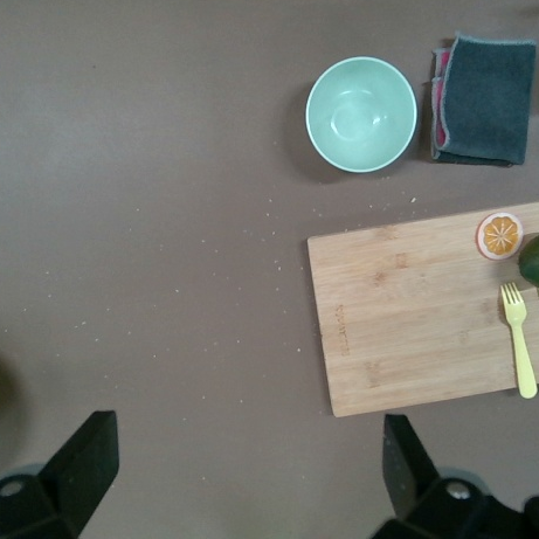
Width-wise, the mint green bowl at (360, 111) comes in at 4.7 inches.
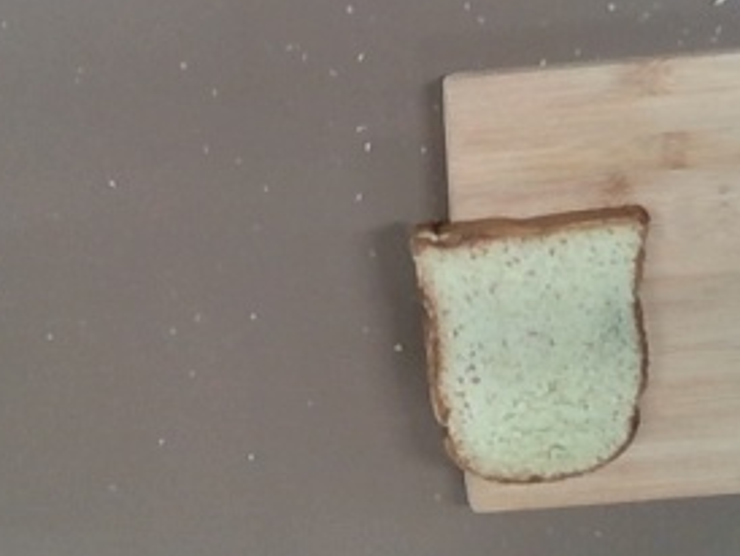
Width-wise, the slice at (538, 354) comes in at 4.2 inches.
